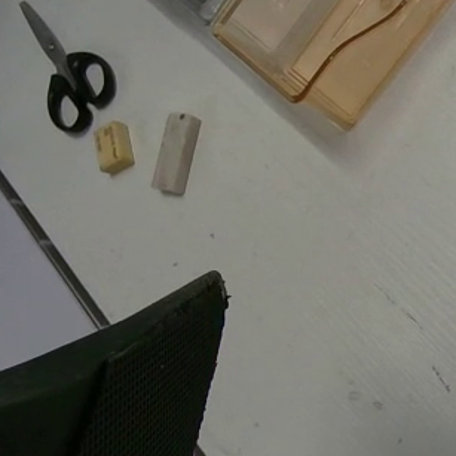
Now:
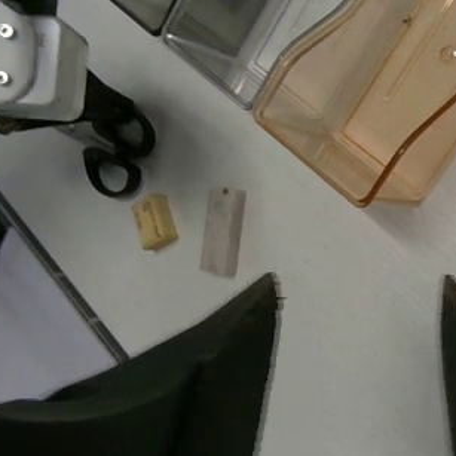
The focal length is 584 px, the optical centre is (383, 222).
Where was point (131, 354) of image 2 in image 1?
[77, 271]
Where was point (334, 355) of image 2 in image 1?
[266, 264]
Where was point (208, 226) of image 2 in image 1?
[163, 148]
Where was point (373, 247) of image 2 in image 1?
[309, 166]
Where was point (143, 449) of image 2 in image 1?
on the gripper
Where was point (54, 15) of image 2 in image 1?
moved
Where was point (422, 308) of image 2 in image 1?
[347, 218]
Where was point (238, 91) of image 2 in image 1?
[203, 33]
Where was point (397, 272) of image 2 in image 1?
[328, 188]
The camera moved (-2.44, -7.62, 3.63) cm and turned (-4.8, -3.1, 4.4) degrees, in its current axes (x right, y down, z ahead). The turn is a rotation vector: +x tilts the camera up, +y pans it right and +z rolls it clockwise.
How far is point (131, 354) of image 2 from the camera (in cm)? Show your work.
Same point in image 1: (77, 271)
Lens distortion: small
With the camera's turn undone = (77, 271) rotated by (4.8, 3.1, -4.4) degrees = (120, 243)
Shift in y = 243 - 354 = -111 px
Pixels from centre = 243 - 222 = 21 px
Depth = (focal length * move down - pixels from centre * move ahead) / shift = (584 * (-7.62) - 21 * 3.63) / (-111) = (-4450.08 - 76.23) / (-111) = -4526.31 / (-111) = 40.8 cm
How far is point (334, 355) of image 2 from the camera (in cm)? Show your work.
Same point in image 1: (266, 264)
Lens distortion: small
With the camera's turn undone = (266, 264) rotated by (4.8, 3.1, -4.4) degrees = (300, 222)
Shift in y = 222 - 355 = -133 px
Pixels from centre = 222 - 222 = 0 px
Depth = (focal length * move down - pixels from centre * move ahead) / shift = (584 * (-7.62) - 0 * 3.63) / (-133) = (-4450.08 - 0) / (-133) = -4450.08 / (-133) = 33.5 cm
